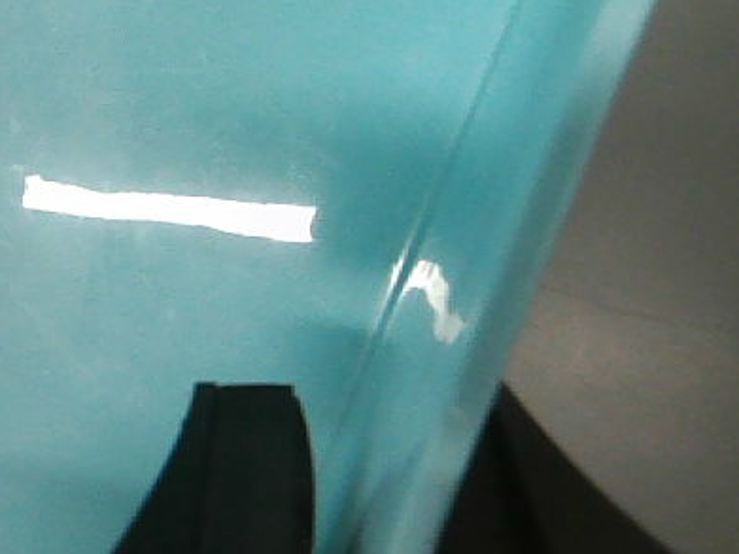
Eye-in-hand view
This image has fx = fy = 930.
From the lens, the point at (x=246, y=388) is about 10.5 cm away.
Out of the point at (x=395, y=267) and the point at (x=301, y=541), closest to the camera is the point at (x=301, y=541).
Seen from the camera, the point at (x=445, y=271) lies at a depth of 15.7 cm.
The point at (x=401, y=190) is at a depth of 17.0 cm.
